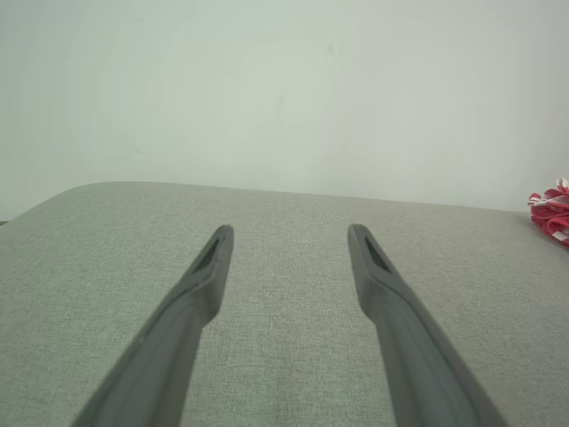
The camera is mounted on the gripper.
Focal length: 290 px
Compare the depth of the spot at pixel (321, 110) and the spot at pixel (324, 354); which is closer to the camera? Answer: the spot at pixel (324, 354)
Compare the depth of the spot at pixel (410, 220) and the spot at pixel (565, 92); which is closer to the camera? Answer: the spot at pixel (410, 220)
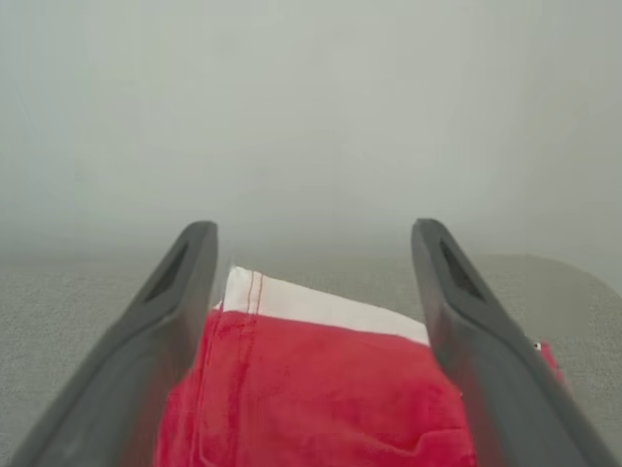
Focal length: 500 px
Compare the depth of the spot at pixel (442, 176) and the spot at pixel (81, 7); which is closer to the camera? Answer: the spot at pixel (81, 7)
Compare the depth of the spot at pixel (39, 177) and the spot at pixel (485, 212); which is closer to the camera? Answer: the spot at pixel (39, 177)
